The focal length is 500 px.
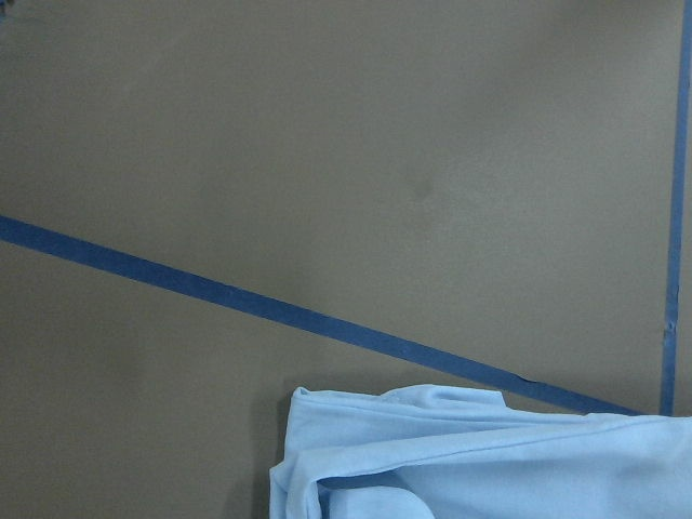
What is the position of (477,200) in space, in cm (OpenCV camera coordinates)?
(7.4, -3.5, 28.4)

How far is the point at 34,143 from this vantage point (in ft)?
0.73

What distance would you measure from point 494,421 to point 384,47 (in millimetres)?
210

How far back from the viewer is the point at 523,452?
230 mm

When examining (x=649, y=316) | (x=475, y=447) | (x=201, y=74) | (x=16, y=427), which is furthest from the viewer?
(x=649, y=316)

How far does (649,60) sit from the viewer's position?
1.150 ft

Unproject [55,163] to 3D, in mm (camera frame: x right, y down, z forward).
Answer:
(-130, -44, 224)

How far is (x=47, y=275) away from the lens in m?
0.21

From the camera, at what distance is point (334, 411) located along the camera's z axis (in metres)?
0.23

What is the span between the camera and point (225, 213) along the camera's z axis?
0.24 m

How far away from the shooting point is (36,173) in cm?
22.0

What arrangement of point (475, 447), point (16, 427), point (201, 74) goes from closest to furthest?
point (16, 427) → point (475, 447) → point (201, 74)

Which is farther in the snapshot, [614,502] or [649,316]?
[649,316]

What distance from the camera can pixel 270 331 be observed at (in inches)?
9.22

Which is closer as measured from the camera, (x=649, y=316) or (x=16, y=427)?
(x=16, y=427)

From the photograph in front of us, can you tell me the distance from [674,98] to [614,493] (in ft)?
0.88

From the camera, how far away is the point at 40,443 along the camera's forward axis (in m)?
0.20

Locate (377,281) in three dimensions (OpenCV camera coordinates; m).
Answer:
(0.016, 0.010, 0.256)

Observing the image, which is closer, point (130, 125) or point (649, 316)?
point (130, 125)

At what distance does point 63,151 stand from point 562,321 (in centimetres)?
27.0

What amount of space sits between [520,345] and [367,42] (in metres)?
0.19

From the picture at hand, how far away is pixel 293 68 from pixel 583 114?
18.8cm

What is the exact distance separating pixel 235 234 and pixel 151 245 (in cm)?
3.8
